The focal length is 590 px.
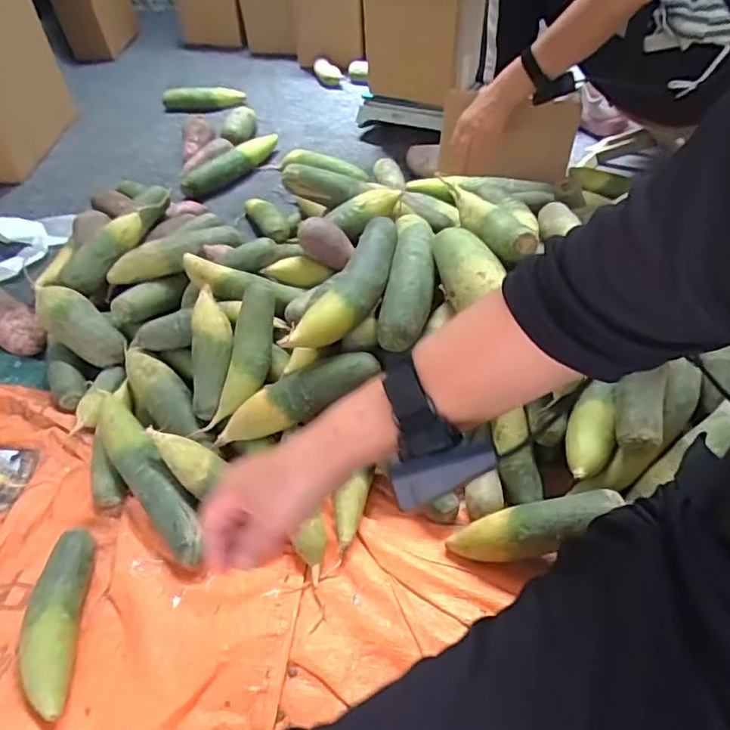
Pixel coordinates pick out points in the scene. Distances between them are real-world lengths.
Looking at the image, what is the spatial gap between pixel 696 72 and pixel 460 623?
873mm

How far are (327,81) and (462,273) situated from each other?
1194 millimetres

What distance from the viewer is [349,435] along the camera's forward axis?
38.0 centimetres

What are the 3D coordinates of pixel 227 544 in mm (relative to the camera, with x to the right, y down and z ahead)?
(-104, 135, 440)

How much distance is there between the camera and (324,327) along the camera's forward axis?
0.749 meters

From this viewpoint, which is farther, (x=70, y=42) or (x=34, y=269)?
(x=70, y=42)

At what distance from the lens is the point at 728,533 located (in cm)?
33.9

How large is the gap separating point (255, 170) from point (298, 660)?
107.3 cm

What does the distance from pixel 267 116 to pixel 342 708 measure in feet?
4.640

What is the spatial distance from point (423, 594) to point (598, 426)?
0.290 metres

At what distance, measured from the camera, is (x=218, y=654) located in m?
0.661

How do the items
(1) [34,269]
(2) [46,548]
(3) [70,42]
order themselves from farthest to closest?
1. (3) [70,42]
2. (1) [34,269]
3. (2) [46,548]

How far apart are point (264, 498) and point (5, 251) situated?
1.157 m

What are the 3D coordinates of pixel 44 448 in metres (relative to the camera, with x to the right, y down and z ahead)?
(-0.483, 0.126, 0.881)

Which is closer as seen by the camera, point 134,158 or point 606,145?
point 606,145

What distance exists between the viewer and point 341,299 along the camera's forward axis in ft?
2.480

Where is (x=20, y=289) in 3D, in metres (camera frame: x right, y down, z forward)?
(-0.670, -0.146, 1.137)

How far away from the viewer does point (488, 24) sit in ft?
3.331

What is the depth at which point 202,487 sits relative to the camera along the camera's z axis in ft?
2.439

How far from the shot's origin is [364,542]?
75.2 cm

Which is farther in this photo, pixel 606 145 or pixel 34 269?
pixel 606 145

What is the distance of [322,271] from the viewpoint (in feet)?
3.162

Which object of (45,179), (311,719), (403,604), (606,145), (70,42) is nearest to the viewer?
(311,719)
